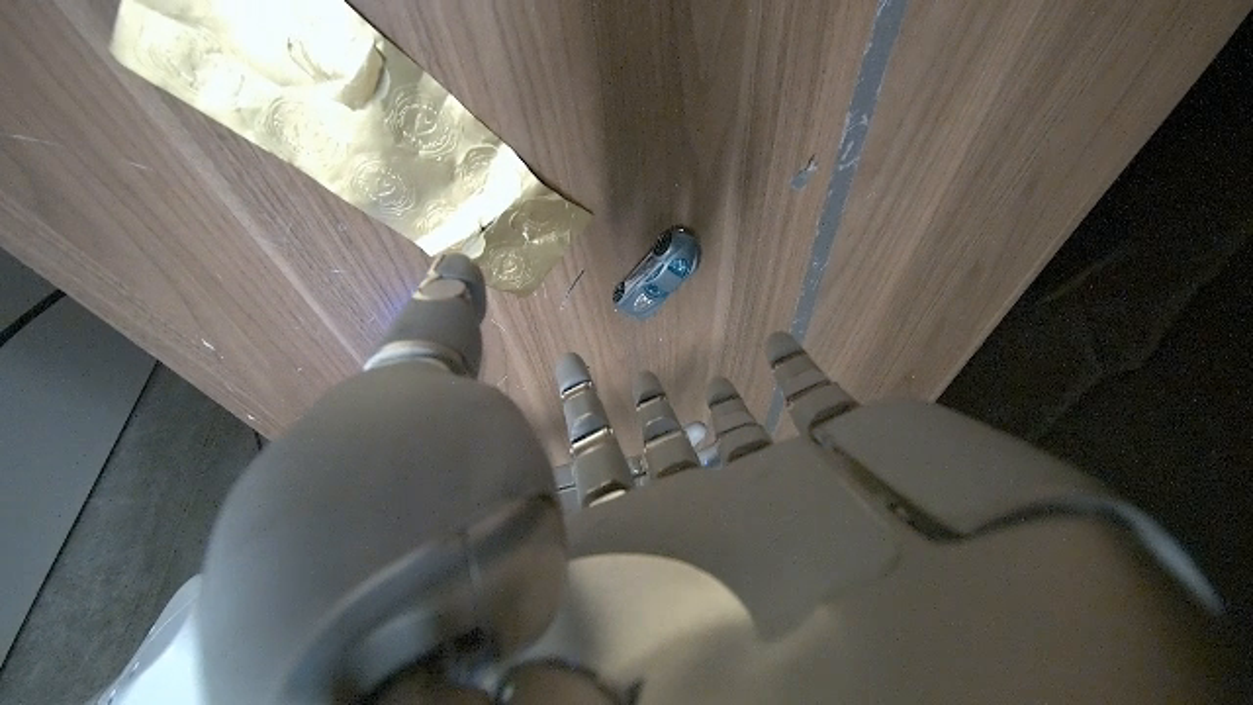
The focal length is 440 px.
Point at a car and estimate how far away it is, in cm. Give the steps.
Pixel: (650, 273)
Edge pixels: (624, 314), (694, 234)
Size in the image = sqrt((694 - 624)**2 + (314 - 234)**2) = 106 px
True size ~ 7.3 cm
Depth = focal length * true size / size in the image = 440 * 7.3 / 106 = 30.3 cm
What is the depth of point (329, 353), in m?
0.313
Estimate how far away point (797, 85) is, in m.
0.247
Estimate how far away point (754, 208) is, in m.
0.302
